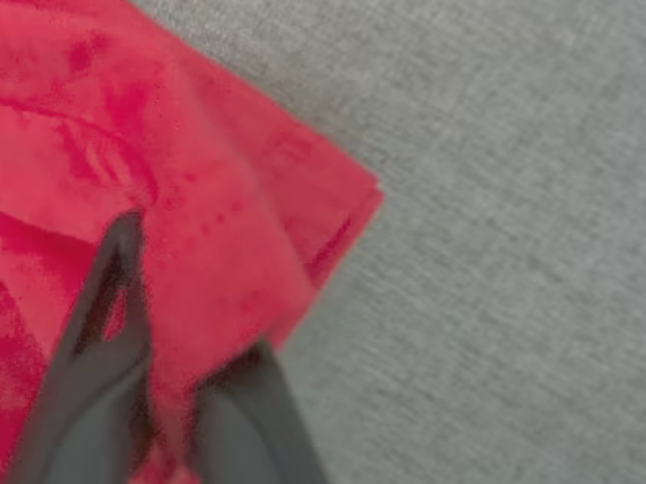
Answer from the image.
<question>Along the viewing direction, how far away is the spot at <247, 59>, in m?</question>
<answer>0.164 m</answer>
<question>What is the depth value of the spot at <61, 40>, in m?</question>
<answer>0.142 m</answer>
<question>Depth order question: does the spot at <4, 165> come after the spot at <385, 120> going away from the camera? True or false?</question>
<answer>False</answer>
<question>Say the depth of the spot at <591, 334>. Answer in m.</question>
<answer>0.184 m</answer>
<question>Calculate the distance from the spot at <385, 120> to the spot at <247, 59>. Answer in m.</question>
<answer>0.031 m</answer>
<question>Estimate the distance that separates the spot at <4, 165> and the spot at <527, 412>. Answer in m.</question>
<answer>0.120 m</answer>
<question>What distance is the spot at <568, 125> from the camera at, in m?</question>
<answer>0.178 m</answer>
